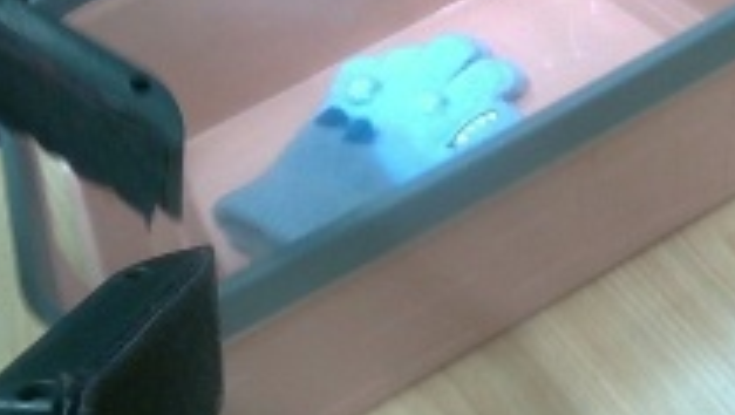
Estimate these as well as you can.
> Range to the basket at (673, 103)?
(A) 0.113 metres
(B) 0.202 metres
B
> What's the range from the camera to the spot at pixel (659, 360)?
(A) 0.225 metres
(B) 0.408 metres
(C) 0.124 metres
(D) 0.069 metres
A
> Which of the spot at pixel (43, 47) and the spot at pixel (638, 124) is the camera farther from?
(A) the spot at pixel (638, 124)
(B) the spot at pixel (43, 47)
A
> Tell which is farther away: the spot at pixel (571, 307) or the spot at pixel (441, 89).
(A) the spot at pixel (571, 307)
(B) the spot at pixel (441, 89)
B
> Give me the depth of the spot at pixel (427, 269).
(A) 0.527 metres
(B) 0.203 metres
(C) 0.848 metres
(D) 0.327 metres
B
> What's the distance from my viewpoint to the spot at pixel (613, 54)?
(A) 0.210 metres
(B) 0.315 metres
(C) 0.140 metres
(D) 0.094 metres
B
